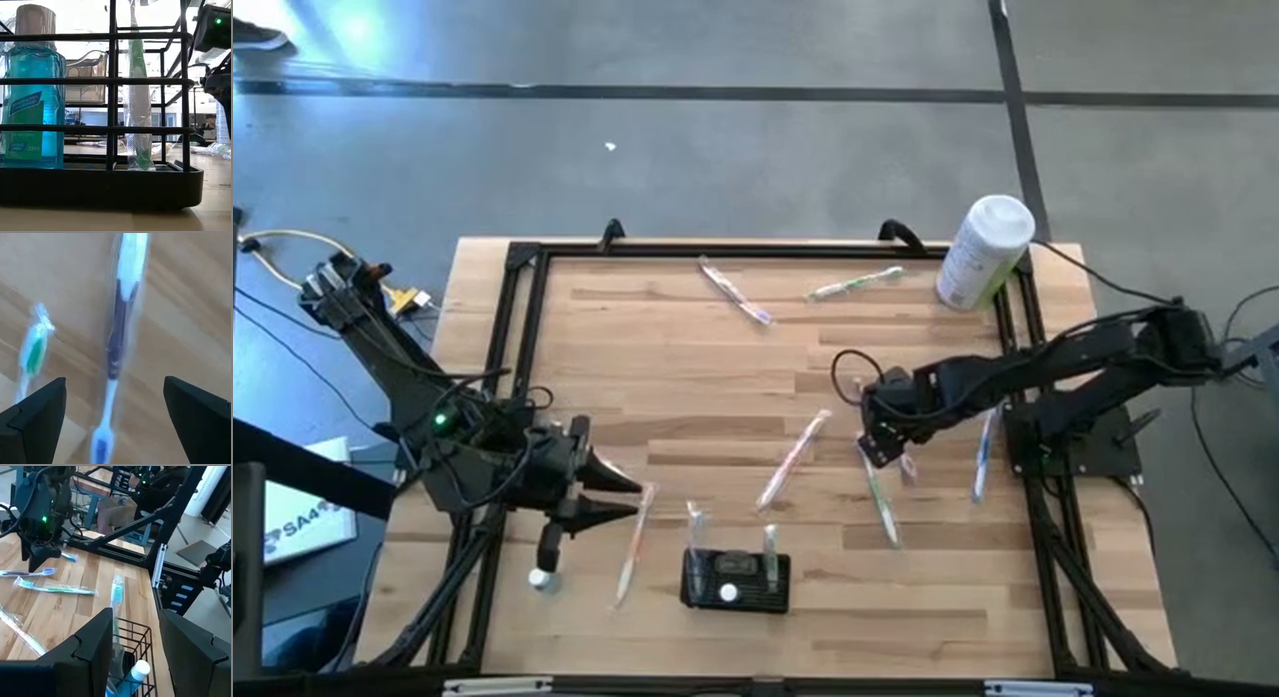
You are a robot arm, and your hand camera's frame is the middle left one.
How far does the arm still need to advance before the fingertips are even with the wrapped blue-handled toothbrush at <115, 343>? About 2.7 cm.
